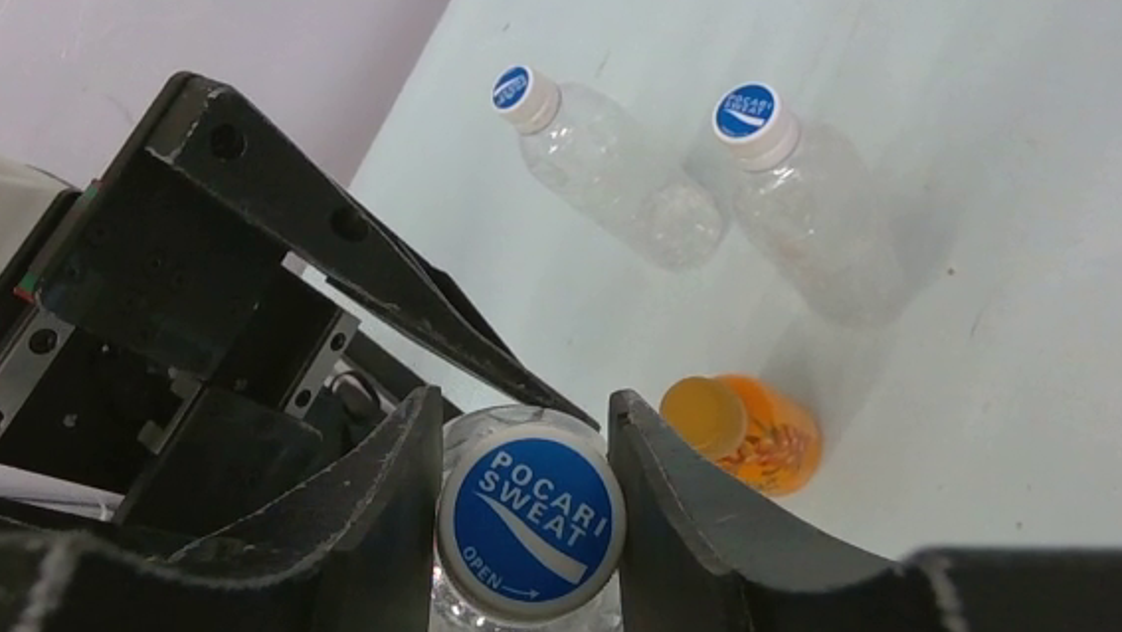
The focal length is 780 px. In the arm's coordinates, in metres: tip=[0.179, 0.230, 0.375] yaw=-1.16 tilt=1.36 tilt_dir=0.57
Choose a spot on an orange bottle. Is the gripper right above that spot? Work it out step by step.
Orange bottle: pixel (743, 424)
Where the gripper would land: (925, 571)
Error right in the picture ≈ -0.055 m
Error up in the picture ≈ 0.067 m
Picture right, in the arm's axes = (cos(yaw), sin(yaw)) = (cos(-1.16), sin(-1.16)) = (0.399, -0.917)
Picture up, in the arm's axes = (-sin(yaw), cos(yaw)) = (0.917, 0.399)
Move = error right × picture right + error up × picture up = -0.055 × (0.399, -0.917) + 0.067 × (0.917, 0.399) = (0.039, 0.077) m
Target = tip + move = (0.179, 0.230) + (0.039, 0.077) = (0.218, 0.307) m
Distance to move = √(0.039² + 0.077²) = 0.086 m
Lined up (within 0.02 m)? 0.086 ≥ 0.02, so no
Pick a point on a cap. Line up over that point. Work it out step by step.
Cap: pixel (754, 125)
Where the gripper would land: (925, 571)
Error right in the picture ≈ 0.009 m, ignoring height (the point only appears left of the landing spot because of the viewpoint)
Error up in the picture ≈ 0.152 m
Picture right, in the arm's axes = (cos(yaw), sin(yaw)) = (cos(-1.16), sin(-1.16)) = (0.399, -0.917)
Picture up, in the arm's axes = (-sin(yaw), cos(yaw)) = (0.917, 0.399)
Move = error right × picture right + error up × picture up = 0.009 × (0.399, -0.917) + 0.152 × (0.917, 0.399) = (0.143, 0.052) m
Target = tip + move = (0.179, 0.230) + (0.143, 0.052) = (0.322, 0.282) m
Distance to move = √(0.143² + 0.052²) = 0.152 m
Lined up before the move (within 0.02 m)? 0.152 ≥ 0.02, so no
